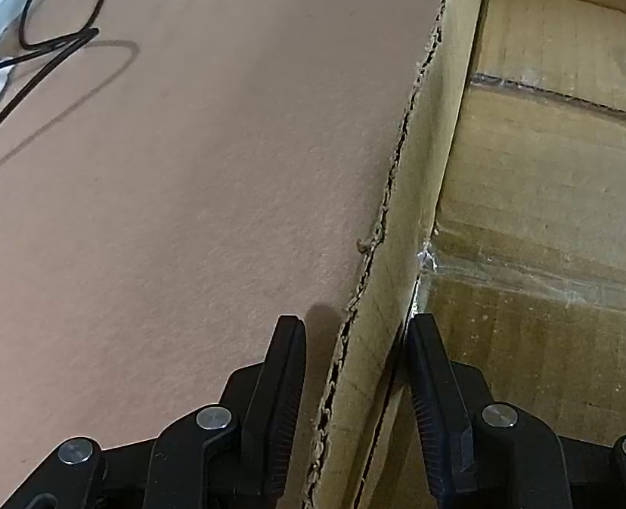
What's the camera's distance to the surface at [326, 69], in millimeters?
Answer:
about 182 millimeters
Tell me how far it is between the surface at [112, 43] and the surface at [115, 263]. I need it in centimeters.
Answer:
about 13.2 centimeters
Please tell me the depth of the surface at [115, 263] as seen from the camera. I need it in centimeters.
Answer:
about 16.0 centimeters
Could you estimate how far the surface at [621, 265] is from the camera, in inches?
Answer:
about 5.0 inches
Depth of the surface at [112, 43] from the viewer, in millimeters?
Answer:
about 215 millimeters
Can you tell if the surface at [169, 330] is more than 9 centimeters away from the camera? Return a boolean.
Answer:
true
